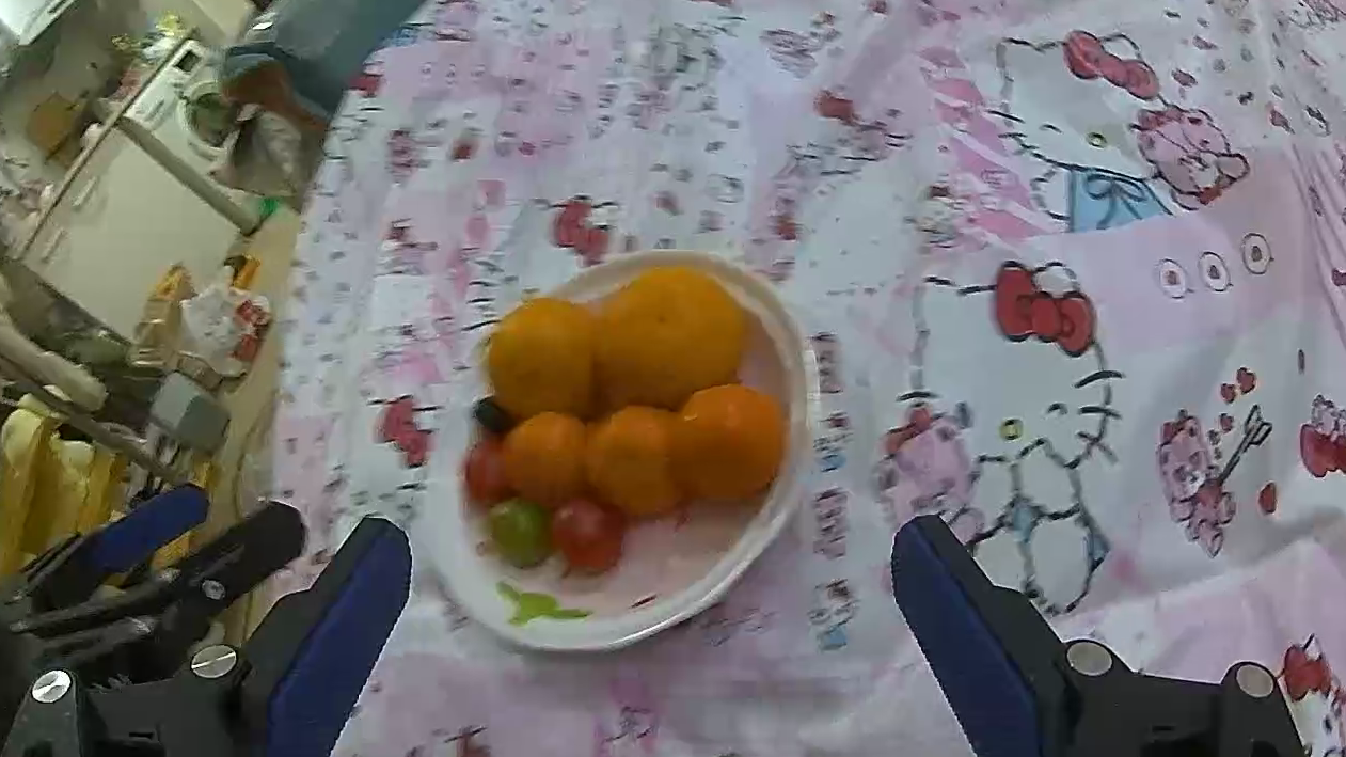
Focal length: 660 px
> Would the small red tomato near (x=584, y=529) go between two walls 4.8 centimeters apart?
yes
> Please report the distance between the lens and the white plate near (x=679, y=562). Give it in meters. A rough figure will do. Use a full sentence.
From where the picture was taken, the white plate near (x=679, y=562) is about 0.26 meters away.
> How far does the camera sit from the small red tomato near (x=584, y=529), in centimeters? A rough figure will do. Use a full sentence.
The small red tomato near (x=584, y=529) appears at a camera distance of 26 centimeters.
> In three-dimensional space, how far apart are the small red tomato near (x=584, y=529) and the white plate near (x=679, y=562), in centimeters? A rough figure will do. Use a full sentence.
Between the small red tomato near (x=584, y=529) and the white plate near (x=679, y=562), the distance is 4 centimeters.
